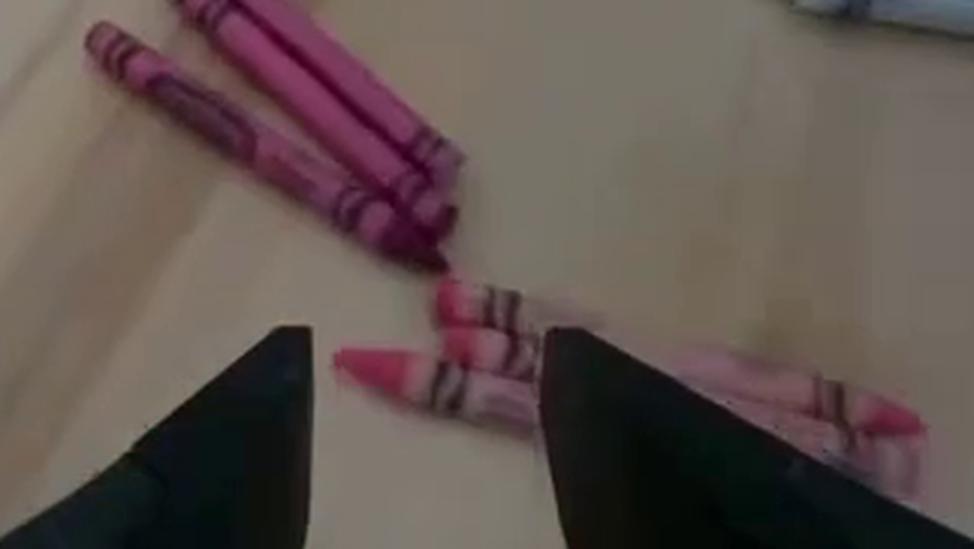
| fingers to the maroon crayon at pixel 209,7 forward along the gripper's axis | 0.123 m |
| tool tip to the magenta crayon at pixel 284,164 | 0.095 m |
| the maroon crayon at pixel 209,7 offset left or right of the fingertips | Left: 0.041 m |
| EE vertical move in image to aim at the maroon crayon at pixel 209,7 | Up |
